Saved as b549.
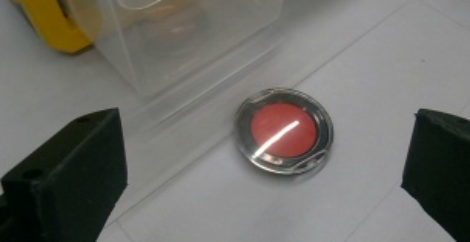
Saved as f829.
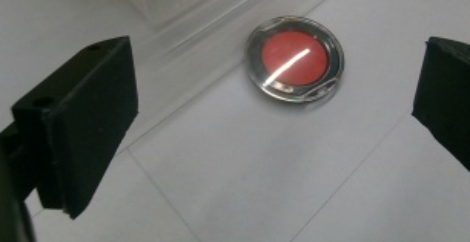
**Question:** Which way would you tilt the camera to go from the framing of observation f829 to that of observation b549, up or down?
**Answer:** up

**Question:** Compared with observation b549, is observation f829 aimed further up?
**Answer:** no

